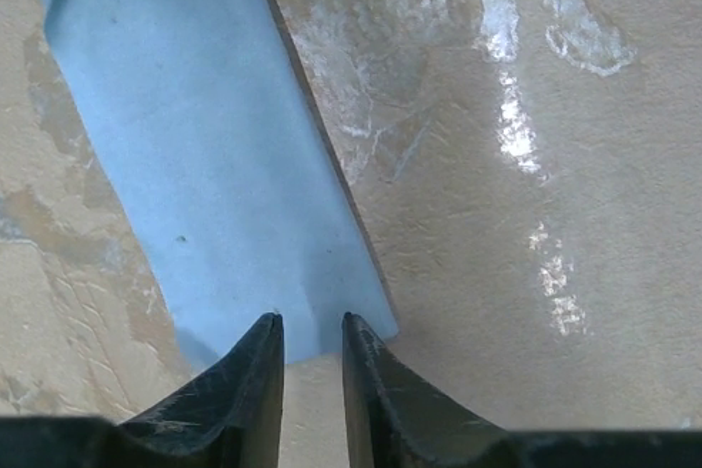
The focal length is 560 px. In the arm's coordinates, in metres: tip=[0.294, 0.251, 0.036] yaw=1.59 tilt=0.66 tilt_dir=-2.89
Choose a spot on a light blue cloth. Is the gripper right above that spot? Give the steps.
Light blue cloth: at (164, 36)
Where the gripper would land: (326, 297)
Offset right in the image ≈ -0.048 m
Offset up in the image ≈ 0.077 m
Image right, in the arm's axes = (cos(yaw), sin(yaw)) = (cos(1.59), sin(1.59)) = (-0.019, 1.000)
Image up, in the arm's axes = (-sin(yaw), cos(yaw)) = (-1.000, -0.019)
Move = offset right × image right + offset up × image up = -0.048 × (-0.019, 1.000) + 0.077 × (-1.000, -0.019) = (-0.076, -0.049) m
Target = tip + move = (0.294, 0.251) + (-0.076, -0.049) = (0.218, 0.202) m
Length of the move = √((-0.076)² + (-0.049)²) = 0.090 m
Lined up (within 0.02 m)? 0.090 ≥ 0.02, so no
